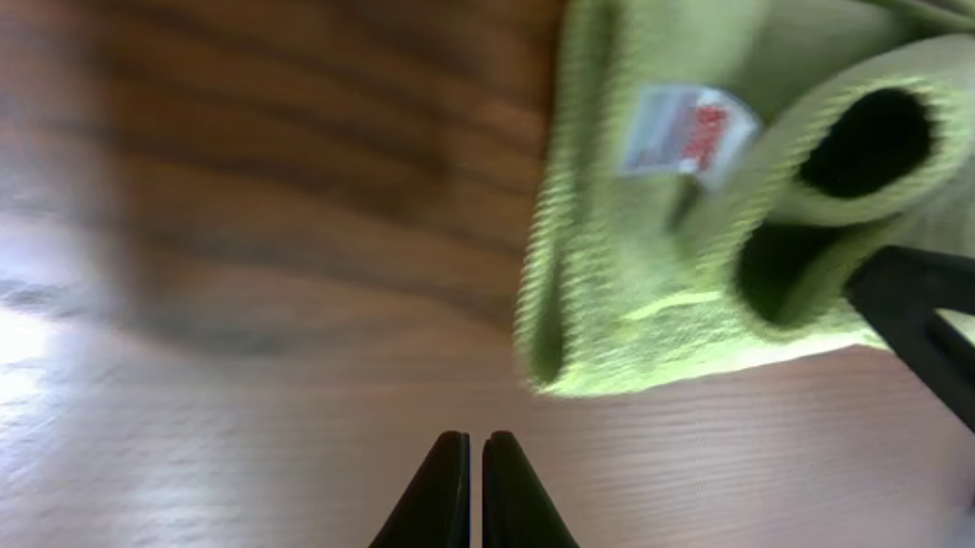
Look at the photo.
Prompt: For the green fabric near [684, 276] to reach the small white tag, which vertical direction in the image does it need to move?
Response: up

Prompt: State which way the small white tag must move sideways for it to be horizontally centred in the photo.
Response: left

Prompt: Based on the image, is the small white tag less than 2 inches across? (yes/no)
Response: yes

